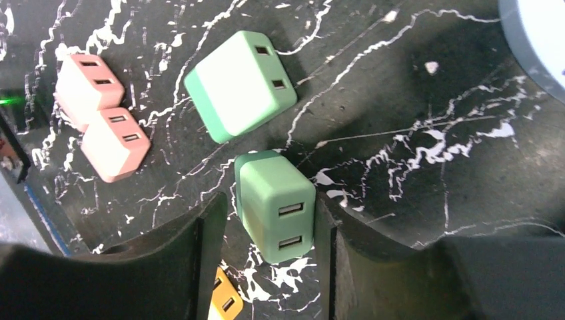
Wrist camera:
Horizontally in the image, the green socket cube at [238, 86] is, relative to the pink cube at [116, 143], to the right.
the green socket cube at [238, 86] is the destination; in depth from the camera, the pink cube at [116, 143] goes closer
In image terms, the vertical direction the pink cube at [116, 143] must move to reach the green socket cube at [238, 86] is up.
